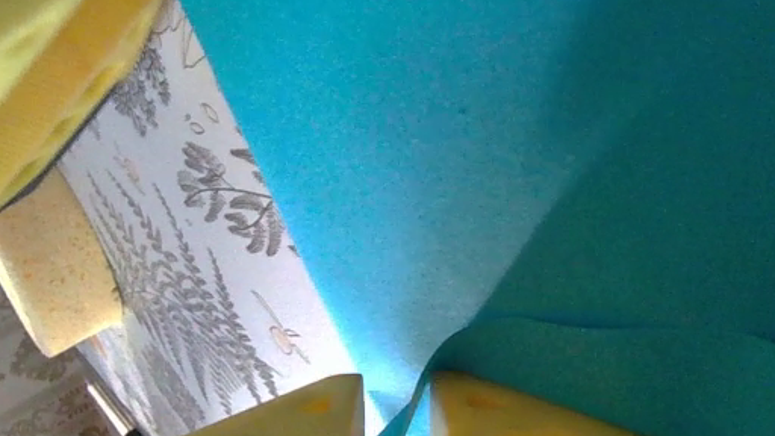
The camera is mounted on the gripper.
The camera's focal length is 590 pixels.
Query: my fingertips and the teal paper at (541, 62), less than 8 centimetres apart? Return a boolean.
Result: true
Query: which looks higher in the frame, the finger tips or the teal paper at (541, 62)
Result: the teal paper at (541, 62)
